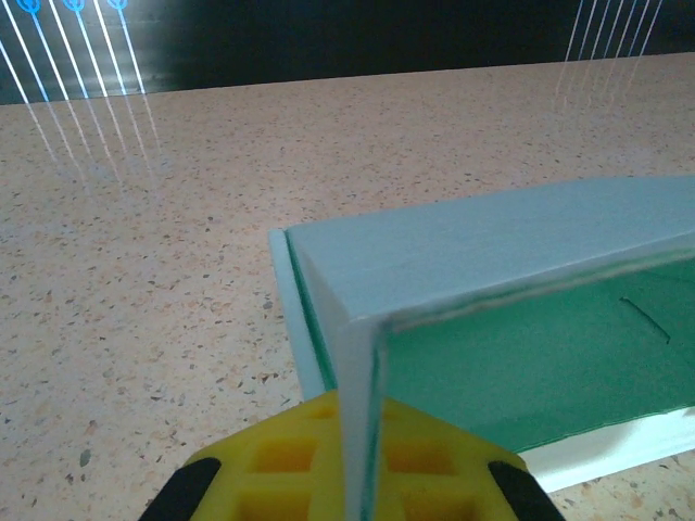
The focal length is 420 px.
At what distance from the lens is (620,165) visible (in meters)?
0.298

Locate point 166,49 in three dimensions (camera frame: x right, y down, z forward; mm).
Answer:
(-183, -213, 424)

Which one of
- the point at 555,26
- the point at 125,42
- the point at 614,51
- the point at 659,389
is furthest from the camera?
the point at 614,51

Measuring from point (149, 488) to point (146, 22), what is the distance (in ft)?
1.420

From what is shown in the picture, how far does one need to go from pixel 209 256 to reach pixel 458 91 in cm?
33.0

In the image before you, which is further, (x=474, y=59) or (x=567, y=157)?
(x=474, y=59)

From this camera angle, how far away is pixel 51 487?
0.128 metres

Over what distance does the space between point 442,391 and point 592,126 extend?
31.5 centimetres

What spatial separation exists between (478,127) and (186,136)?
0.243 m

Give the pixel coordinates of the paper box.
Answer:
(489,249)

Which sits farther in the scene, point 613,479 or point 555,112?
point 555,112

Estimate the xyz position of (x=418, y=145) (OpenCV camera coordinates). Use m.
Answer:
(0.055, -0.088, 0.325)

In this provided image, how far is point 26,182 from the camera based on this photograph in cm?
28.6

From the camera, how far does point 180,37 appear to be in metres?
0.421

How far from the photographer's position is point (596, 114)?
380 mm

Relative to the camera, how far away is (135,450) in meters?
0.137

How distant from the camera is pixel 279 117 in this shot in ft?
1.237

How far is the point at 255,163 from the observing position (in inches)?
12.02
